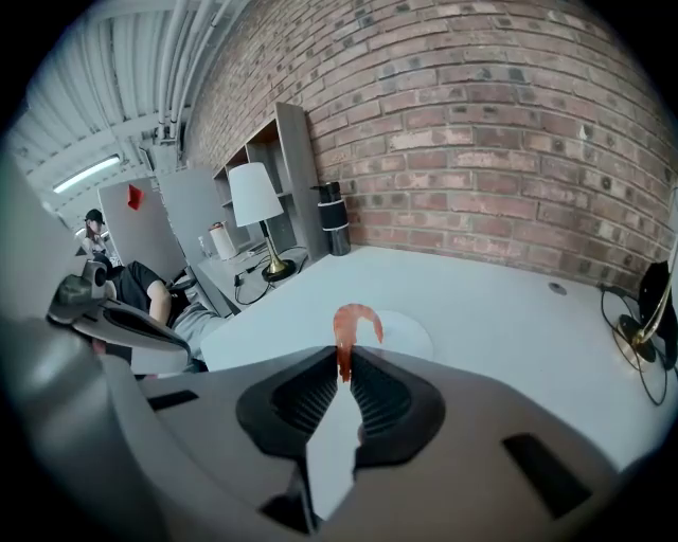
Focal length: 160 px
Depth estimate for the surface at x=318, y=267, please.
~0.525 m.

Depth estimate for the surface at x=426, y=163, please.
~0.362 m.

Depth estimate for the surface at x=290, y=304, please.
~0.375 m.

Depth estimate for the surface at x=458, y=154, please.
~0.302 m.

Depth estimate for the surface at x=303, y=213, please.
~0.564 m.

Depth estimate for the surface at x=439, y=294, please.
~0.318 m.

